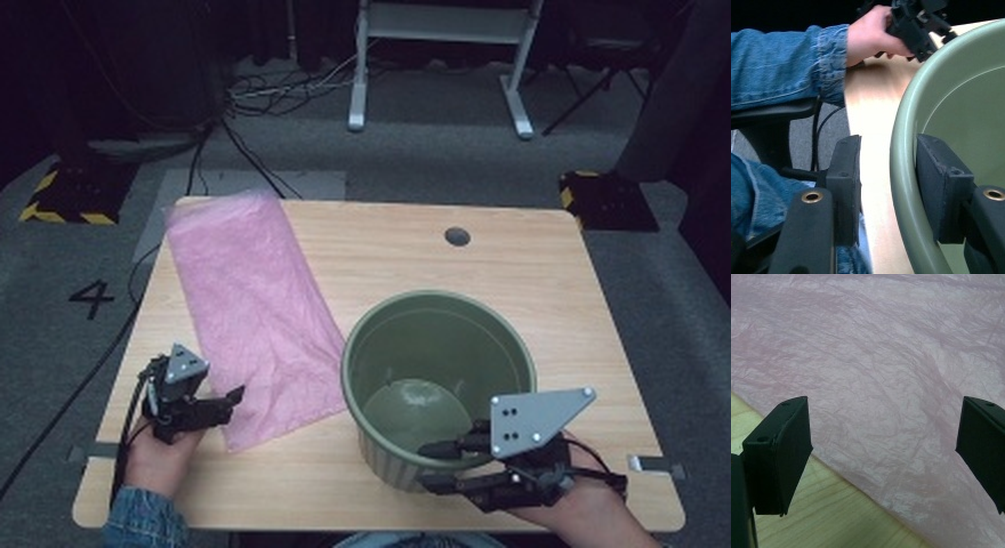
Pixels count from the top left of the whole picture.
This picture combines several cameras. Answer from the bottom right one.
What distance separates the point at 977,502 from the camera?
4.74 inches

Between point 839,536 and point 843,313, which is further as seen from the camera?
point 843,313

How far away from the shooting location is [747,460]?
6.9 centimetres

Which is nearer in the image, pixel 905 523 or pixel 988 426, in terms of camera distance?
pixel 988 426

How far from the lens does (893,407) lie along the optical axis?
144mm

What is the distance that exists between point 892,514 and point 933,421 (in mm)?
55

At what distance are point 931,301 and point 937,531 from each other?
6.25 inches

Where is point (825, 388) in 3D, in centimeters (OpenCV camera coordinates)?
(-2.6, -1.3, 14.9)

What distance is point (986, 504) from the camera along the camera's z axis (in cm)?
12.0

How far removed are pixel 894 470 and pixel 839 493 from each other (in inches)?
1.17

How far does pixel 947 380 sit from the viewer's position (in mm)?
154

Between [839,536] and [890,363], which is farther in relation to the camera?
[890,363]

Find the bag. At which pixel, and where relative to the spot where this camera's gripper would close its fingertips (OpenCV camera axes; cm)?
[898, 348], offset (1.1, -4.4, 5.4)

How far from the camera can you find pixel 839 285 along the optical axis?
7.69 inches

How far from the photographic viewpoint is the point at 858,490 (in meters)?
0.12

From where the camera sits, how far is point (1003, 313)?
0.608 ft

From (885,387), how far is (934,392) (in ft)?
0.10

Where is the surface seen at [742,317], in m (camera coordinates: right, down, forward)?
(-0.090, -0.067, 0.176)
